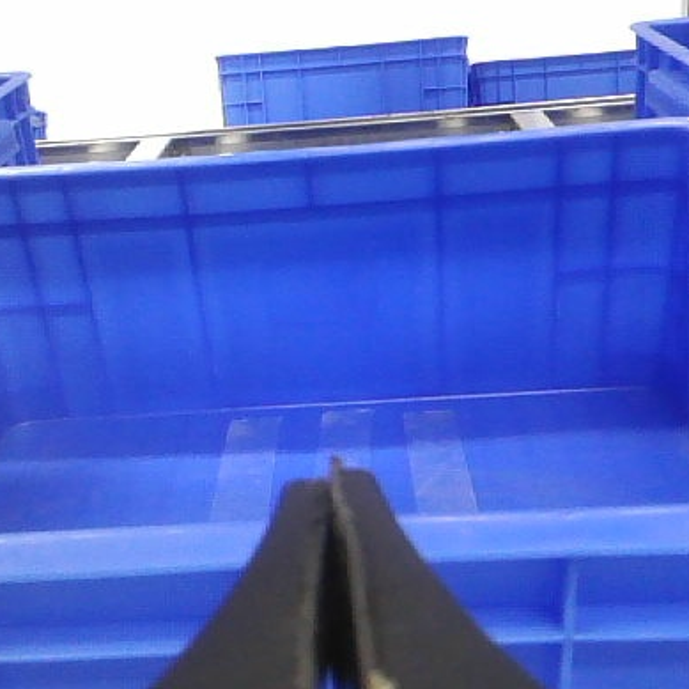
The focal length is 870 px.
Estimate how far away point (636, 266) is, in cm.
48.8
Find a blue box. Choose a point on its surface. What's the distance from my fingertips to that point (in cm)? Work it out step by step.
Where the fingertips would meet: at (335, 541), depth ≈ 11.7 cm
Blue box: at (418, 75), depth ≈ 148.6 cm
Ahead = object depth − fingertip depth = 148.6 − 11.7 = 136.9 cm
Right of the fingertips ≈ 17.6 cm
Down from the fingertips ≈ -41.7 cm
Distance = √(ahead² + right² + down²) = √(136.9² + 17.6² + (-41.7)²) = 144.2 cm
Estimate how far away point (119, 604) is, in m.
0.197
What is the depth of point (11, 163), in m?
0.717
